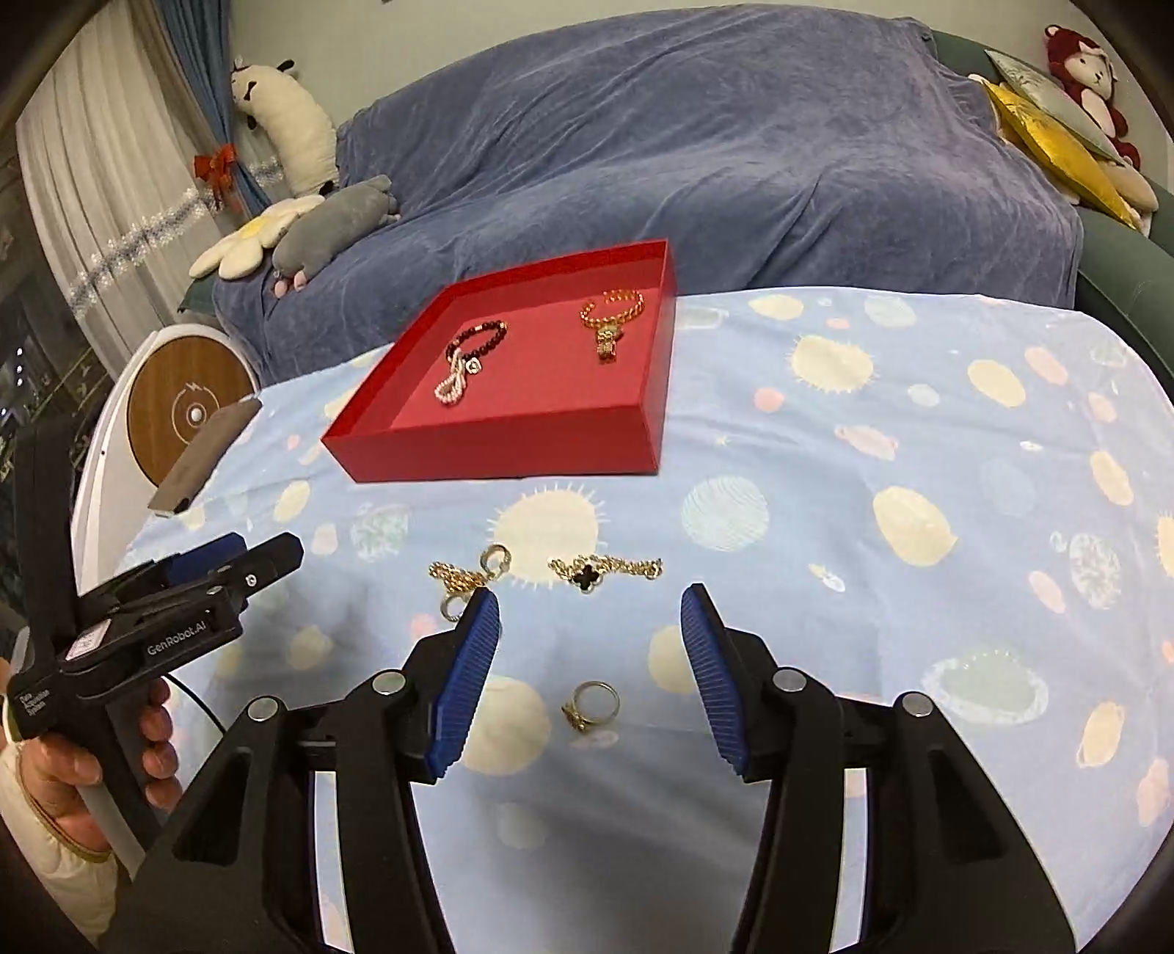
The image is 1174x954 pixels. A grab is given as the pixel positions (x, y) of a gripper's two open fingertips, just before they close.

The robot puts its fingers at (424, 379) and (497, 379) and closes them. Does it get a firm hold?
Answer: No

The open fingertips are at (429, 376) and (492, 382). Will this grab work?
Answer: No

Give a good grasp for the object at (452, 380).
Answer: [[435, 412], [476, 350]]

